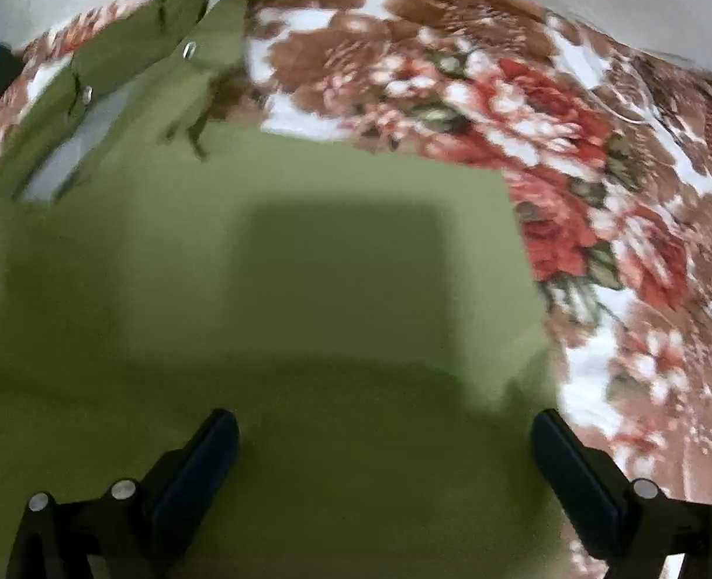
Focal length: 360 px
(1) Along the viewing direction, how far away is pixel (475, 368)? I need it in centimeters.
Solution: 13.0
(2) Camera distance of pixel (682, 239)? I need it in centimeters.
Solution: 25.1
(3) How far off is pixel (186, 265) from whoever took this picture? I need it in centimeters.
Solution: 14.3
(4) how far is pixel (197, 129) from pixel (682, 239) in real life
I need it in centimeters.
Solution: 42.9
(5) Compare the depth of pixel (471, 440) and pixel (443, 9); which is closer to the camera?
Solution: pixel (471, 440)
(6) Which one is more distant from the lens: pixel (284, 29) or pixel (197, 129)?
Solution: pixel (284, 29)
